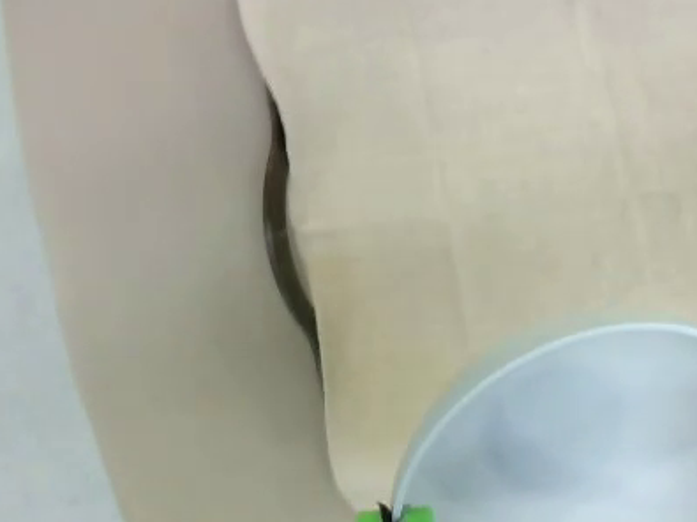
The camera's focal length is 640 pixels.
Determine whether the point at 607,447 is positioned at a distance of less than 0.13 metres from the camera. no
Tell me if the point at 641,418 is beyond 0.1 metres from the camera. yes
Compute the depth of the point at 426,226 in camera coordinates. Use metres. Somewhere near 0.349 metres.
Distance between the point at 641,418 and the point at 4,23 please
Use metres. Somewhere around 0.392 metres.
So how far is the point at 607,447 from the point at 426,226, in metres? Close to 0.200 metres.
